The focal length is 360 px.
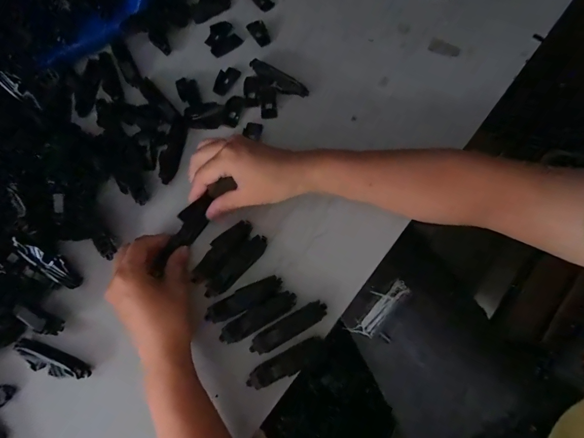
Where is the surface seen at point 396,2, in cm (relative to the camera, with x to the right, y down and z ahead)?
(13.7, -28.8, 48.9)

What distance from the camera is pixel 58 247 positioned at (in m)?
0.350

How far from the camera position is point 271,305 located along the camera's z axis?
0.353 metres

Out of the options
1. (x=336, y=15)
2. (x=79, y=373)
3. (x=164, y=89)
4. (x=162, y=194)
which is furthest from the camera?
(x=336, y=15)

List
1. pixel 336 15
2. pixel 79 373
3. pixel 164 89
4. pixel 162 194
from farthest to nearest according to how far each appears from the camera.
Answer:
pixel 336 15 → pixel 164 89 → pixel 162 194 → pixel 79 373

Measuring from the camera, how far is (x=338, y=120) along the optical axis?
16.81 inches

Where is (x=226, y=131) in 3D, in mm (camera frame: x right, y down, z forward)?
(-77, -103, 412)

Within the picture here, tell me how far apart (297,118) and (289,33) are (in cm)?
12.0

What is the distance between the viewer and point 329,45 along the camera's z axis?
458 mm

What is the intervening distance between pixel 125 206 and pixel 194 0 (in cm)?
29.5

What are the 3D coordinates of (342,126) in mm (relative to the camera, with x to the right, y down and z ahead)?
(58, -107, 424)

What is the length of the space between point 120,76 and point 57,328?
30.3 centimetres

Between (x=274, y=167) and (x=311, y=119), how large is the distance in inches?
4.58

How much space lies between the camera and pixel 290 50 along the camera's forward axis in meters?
0.446

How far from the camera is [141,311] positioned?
0.293 m

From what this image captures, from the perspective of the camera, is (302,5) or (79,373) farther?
(302,5)

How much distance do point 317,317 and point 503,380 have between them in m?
0.224

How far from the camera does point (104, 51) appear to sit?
0.436 m

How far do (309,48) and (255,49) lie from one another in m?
0.068

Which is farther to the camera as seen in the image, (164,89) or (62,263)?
(164,89)

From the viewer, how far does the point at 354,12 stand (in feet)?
1.573

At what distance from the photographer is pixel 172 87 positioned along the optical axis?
426mm

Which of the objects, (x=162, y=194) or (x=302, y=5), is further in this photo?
(x=302, y=5)
